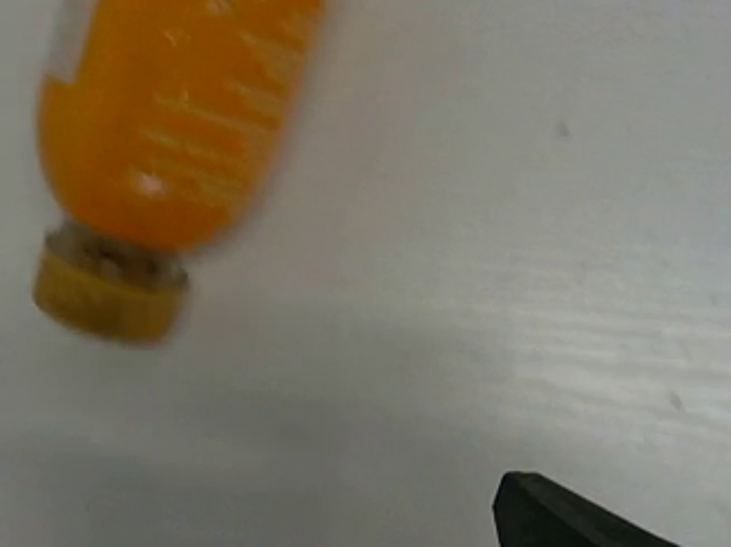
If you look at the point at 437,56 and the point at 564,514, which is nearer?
the point at 564,514

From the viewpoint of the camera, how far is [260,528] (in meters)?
0.246

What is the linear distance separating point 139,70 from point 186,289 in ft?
0.228

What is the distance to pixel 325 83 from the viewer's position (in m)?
0.259

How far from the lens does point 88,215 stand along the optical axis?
214mm

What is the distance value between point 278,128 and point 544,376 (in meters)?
0.097

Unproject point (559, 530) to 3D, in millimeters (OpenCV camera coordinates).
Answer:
(26, 35, 121)

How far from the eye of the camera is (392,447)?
245mm

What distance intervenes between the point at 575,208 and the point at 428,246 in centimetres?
4.0

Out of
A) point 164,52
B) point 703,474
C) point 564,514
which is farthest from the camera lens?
point 703,474

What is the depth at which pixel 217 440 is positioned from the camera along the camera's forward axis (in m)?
0.249

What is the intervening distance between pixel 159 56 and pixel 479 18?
10.1 cm

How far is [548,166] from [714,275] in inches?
2.02

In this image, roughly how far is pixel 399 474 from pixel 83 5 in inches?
5.73

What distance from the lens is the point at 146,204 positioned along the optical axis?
0.208 metres

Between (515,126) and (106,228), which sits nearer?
(106,228)

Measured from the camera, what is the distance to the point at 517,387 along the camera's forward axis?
245 mm

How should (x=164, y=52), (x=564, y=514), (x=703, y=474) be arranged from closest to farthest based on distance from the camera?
1. (x=564, y=514)
2. (x=164, y=52)
3. (x=703, y=474)

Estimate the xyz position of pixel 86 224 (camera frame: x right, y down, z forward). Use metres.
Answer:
(-0.070, -0.013, 0.216)

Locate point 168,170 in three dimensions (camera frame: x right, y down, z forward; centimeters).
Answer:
(-4.6, -2.4, 20.5)

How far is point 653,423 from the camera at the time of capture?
0.241 m

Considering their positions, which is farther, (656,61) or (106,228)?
(656,61)

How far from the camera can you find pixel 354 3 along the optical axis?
26.1 cm
